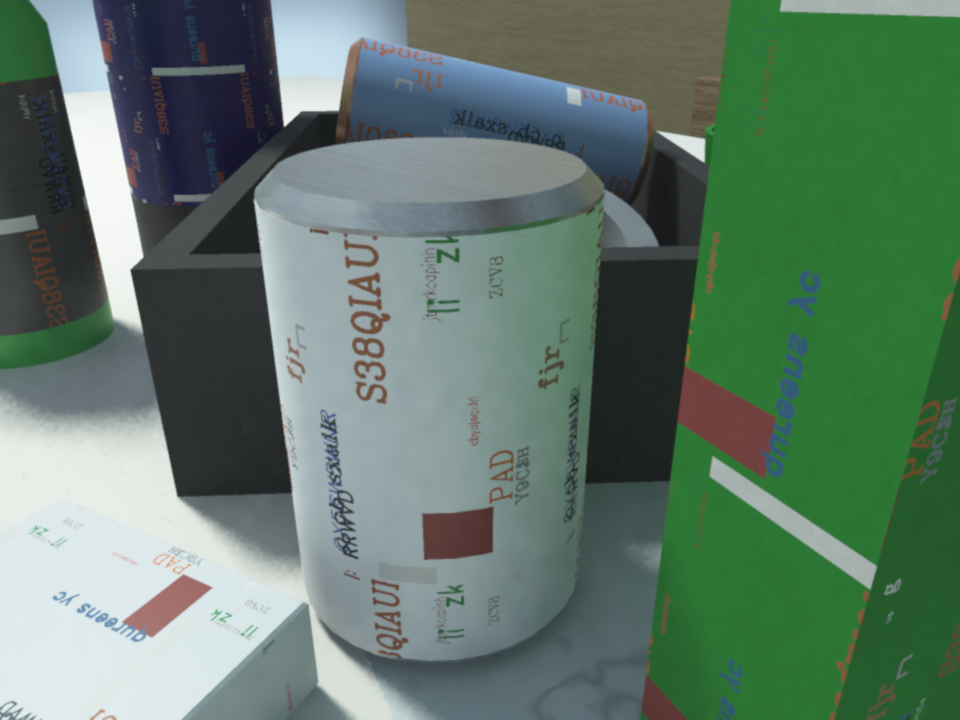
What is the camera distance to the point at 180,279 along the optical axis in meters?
0.213

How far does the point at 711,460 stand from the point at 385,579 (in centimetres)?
8.3

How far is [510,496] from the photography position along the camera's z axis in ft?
0.533

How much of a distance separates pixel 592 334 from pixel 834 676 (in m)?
0.084

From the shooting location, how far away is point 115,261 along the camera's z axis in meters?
0.454

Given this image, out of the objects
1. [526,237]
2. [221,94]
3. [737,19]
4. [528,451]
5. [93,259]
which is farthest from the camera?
[221,94]

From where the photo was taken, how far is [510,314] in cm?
14.4

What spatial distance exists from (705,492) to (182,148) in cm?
35.7

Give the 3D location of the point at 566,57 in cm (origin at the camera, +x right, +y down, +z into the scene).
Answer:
(49.9, -174.4, 446.9)

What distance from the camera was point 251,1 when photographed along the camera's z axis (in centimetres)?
39.0

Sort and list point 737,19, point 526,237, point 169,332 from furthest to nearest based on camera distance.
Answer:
point 169,332
point 526,237
point 737,19

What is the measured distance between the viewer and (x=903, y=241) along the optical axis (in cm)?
8.3

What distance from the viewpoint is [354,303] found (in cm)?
14.2

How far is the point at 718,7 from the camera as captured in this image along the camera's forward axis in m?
3.708

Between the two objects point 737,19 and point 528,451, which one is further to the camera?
point 528,451

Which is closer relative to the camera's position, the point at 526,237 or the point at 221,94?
the point at 526,237

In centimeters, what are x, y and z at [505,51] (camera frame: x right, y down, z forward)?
(15.8, -191.3, 480.5)

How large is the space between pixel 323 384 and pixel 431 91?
199 mm

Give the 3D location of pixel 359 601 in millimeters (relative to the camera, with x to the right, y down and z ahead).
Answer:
(-27, 55, 175)

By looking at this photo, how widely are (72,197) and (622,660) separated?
0.934 ft

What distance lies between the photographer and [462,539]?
0.536ft

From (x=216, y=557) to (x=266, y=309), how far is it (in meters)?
0.071

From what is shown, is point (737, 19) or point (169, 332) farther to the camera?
point (169, 332)
